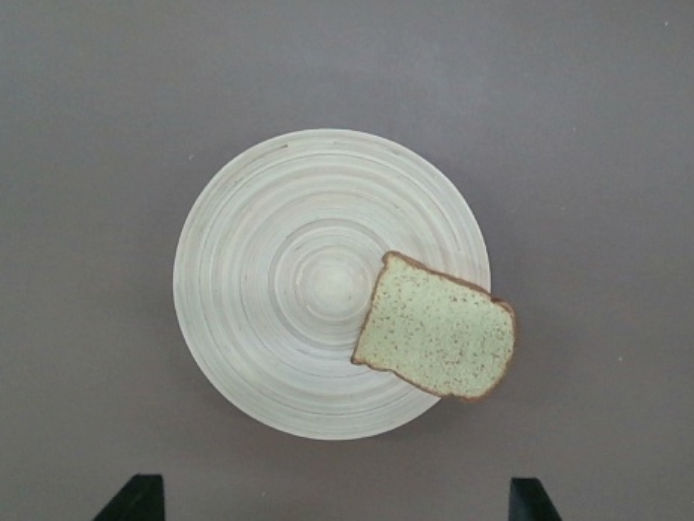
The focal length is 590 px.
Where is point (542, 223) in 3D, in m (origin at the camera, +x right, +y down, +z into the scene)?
(0.193, -0.036, 0.566)

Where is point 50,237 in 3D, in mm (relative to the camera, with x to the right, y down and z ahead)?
(-298, -23, 601)

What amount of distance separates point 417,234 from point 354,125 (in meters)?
0.122

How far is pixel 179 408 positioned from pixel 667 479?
518 mm

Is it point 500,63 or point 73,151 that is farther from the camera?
point 73,151

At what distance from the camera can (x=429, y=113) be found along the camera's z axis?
1.840 feet

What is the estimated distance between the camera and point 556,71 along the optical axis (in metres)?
0.546

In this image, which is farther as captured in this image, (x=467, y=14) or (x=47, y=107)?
(x=47, y=107)

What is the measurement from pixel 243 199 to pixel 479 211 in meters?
0.228

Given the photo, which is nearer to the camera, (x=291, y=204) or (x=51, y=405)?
(x=291, y=204)

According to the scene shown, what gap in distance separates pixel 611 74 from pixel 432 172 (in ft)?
0.654

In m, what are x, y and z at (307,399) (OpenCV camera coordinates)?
(-0.038, 0.138, 0.580)

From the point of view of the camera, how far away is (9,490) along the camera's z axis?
2.099 feet

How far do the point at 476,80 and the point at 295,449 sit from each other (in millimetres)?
416

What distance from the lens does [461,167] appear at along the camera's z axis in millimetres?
566

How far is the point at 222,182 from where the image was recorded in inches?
21.43

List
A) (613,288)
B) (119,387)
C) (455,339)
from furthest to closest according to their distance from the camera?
1. (119,387)
2. (613,288)
3. (455,339)

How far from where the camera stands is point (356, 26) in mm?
554

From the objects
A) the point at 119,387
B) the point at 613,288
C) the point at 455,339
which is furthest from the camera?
the point at 119,387

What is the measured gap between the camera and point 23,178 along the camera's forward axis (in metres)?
0.595

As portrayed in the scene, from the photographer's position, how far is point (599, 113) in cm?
54.8

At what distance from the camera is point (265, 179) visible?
55.1 cm

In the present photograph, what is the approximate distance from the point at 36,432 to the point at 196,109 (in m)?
0.381
